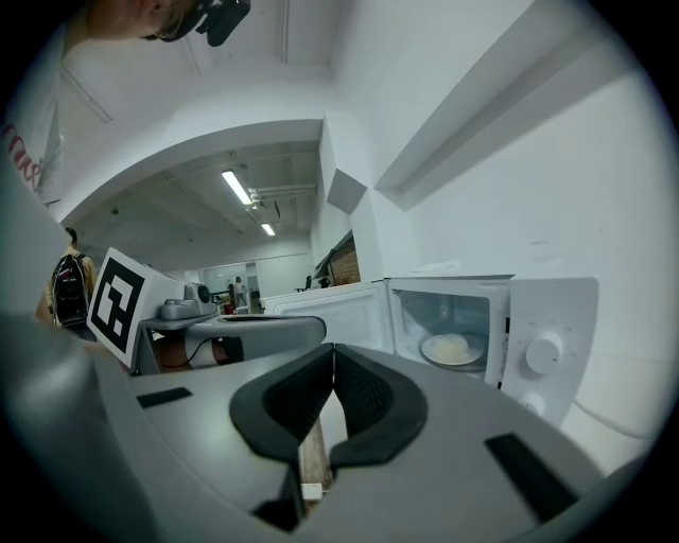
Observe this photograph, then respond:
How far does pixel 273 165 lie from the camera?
2471 mm

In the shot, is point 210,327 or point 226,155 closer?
point 210,327

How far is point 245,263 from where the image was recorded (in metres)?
4.086

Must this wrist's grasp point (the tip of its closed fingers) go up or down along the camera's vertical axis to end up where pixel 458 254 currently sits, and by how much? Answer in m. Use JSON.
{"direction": "up", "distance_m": 0.095}

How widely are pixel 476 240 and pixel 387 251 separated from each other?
41.3cm

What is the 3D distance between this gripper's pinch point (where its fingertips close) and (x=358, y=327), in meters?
0.365

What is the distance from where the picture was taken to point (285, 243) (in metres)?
4.280

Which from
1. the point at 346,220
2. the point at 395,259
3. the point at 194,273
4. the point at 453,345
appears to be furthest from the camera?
the point at 194,273

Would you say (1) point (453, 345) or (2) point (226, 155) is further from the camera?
(2) point (226, 155)

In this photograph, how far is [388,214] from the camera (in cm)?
81.4

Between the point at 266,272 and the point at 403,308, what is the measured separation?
431.5 cm

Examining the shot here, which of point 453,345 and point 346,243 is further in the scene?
point 346,243

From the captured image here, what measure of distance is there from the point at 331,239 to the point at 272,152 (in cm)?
172.3

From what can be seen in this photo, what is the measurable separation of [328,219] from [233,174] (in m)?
1.730

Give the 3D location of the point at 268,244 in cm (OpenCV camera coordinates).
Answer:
(-184.0, -55.6, 417.5)

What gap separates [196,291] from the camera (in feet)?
0.427

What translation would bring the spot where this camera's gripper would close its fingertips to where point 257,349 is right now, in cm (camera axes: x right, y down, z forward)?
(-5.1, 0.9, -0.4)

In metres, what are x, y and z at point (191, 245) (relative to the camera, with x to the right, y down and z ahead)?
(-4.072, -0.542, 3.596)

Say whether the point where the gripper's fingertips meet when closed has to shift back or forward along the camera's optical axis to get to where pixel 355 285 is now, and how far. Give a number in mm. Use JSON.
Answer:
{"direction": "forward", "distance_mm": 331}

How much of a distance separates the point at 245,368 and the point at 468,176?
28.40 inches

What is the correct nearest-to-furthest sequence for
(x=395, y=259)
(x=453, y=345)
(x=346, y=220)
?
1. (x=453, y=345)
2. (x=395, y=259)
3. (x=346, y=220)

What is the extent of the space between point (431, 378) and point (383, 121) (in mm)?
892

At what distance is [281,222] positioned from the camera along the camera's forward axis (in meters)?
4.262

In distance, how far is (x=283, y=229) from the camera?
4278 mm

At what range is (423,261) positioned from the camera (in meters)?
0.753

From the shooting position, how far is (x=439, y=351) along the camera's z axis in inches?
12.24

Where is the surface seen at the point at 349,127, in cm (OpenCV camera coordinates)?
(8.4, -87.4, 83.9)
